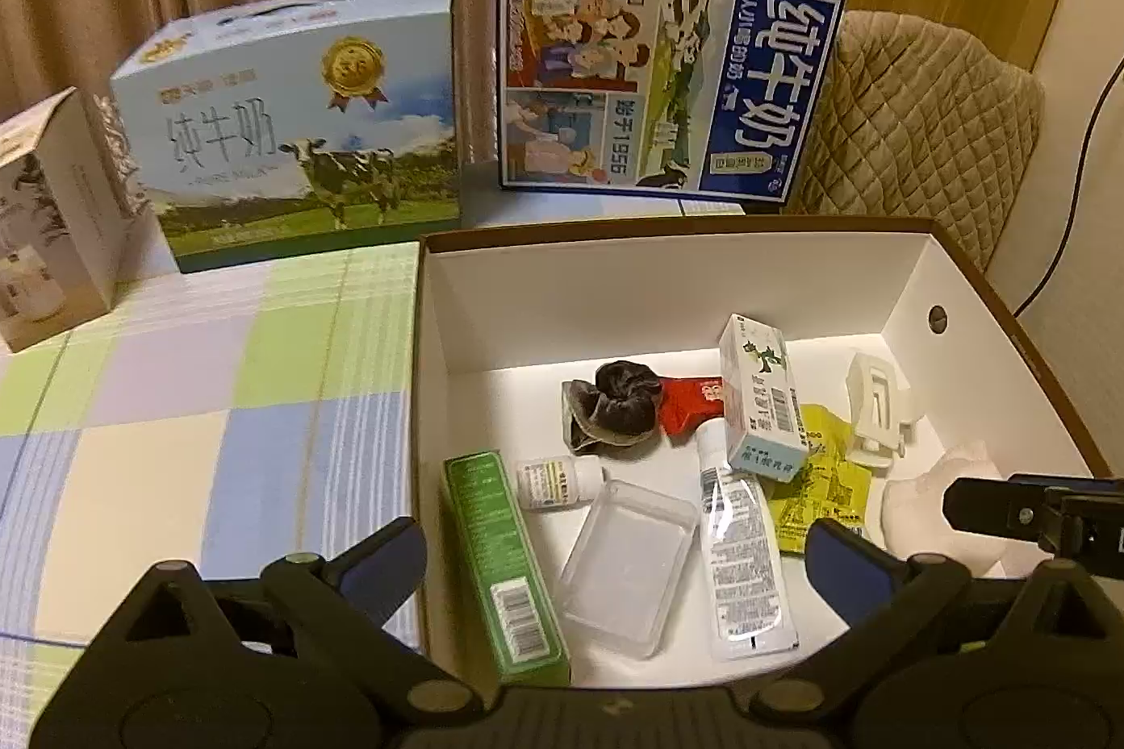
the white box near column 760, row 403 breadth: 4.4 cm
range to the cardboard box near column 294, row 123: 37.1 cm
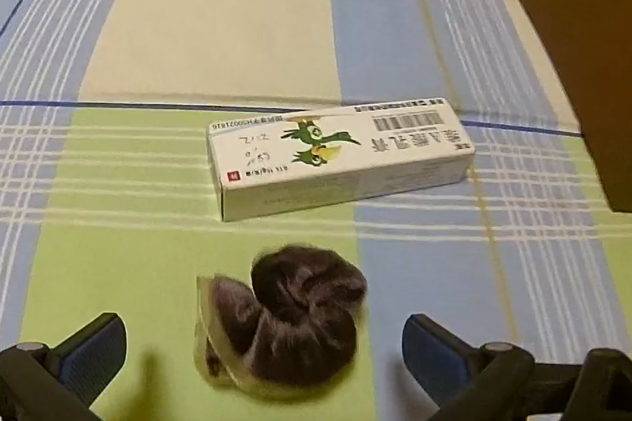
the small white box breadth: 4.5 cm
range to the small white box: 21.6 cm
